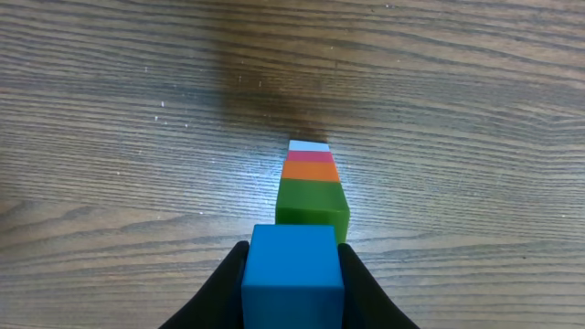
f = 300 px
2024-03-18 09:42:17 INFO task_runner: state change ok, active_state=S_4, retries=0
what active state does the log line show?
S_4

what is distance of the wood-grain worktop at [110, 110] to the camera
198 millimeters

what is distance of the spot at pixel [19, 121] to the camera
202 millimeters

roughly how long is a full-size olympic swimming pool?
An Olympic swimming pool is 50 metres long.

Quick check: how far is the spot at pixel [19, 121] from the wood-grain worktop at [110, 110]?
65 millimeters

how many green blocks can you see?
There is one green block.

please estimate depth for the spot at pixel [495, 251]
224 millimeters

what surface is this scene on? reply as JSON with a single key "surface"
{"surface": "brown wooden tabletop"}

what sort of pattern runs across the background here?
It has streaky, wavy grain lines running roughly left to right.

